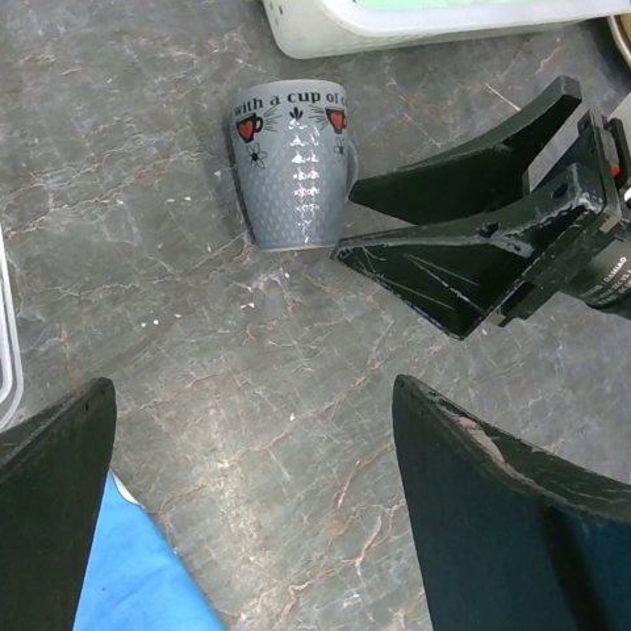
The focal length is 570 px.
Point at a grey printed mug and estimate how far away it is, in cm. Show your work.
Pixel: (289, 134)
Endpoints: (282, 82), (309, 248)
Size in pixels = √((309 − 282)² + (248 − 82)²) = 168 px
Real size ≈ 9.0 cm
Distance = focal length × real size ÷ size in pixels = 570 × 9.0 ÷ 168 = 30.5 cm
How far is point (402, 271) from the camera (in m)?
0.289
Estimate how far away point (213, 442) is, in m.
0.336
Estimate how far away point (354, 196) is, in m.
0.328
